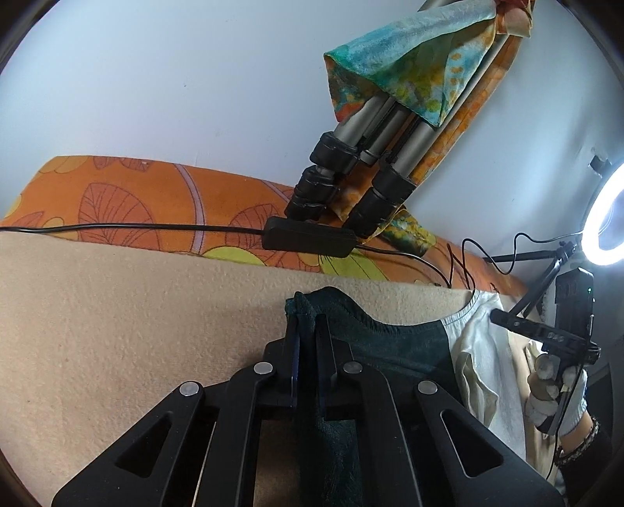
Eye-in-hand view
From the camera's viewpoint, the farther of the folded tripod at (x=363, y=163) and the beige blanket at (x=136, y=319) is the folded tripod.
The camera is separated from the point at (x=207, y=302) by 4.4 inches.
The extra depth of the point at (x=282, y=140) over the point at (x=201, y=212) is 0.9 inches.
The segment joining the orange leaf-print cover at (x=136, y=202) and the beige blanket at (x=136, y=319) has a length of 3.3 inches.
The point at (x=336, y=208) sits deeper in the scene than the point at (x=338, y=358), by 4.3 inches.
